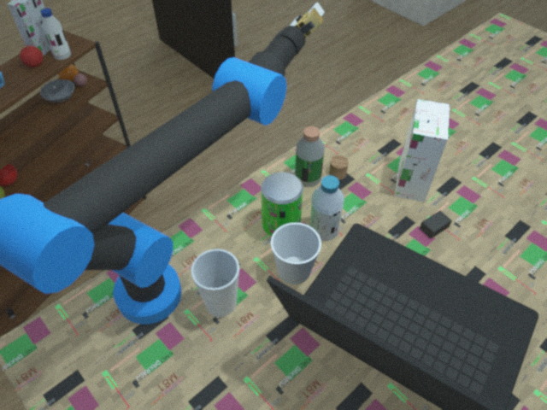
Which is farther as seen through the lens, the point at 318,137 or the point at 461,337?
the point at 318,137

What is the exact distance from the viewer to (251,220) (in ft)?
3.095

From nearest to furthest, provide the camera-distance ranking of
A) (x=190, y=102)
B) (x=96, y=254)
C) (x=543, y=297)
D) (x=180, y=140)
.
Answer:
(x=96, y=254) → (x=180, y=140) → (x=543, y=297) → (x=190, y=102)

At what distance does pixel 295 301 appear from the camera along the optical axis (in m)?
0.630

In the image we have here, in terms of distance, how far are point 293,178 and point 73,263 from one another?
420mm

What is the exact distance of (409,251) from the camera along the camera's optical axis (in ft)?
2.899

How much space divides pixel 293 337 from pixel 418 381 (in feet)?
0.742

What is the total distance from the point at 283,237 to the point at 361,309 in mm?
178

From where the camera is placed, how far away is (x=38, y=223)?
1.714ft

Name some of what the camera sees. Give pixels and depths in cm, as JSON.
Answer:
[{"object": "can", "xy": [280, 201], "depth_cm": 83.2}, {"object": "cylinder", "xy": [338, 166], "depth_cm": 98.8}]

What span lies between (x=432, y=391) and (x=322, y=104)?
6.825 feet

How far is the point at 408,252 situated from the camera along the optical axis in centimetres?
88.3

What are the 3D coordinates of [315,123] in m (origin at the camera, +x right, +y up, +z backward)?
(0.213, 0.410, -2.470)

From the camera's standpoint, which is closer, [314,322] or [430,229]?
[314,322]

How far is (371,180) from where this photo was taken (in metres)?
1.010

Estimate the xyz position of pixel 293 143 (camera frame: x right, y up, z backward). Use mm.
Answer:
(97, 300, -2379)

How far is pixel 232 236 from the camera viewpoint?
0.920 meters

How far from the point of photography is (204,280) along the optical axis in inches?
31.51
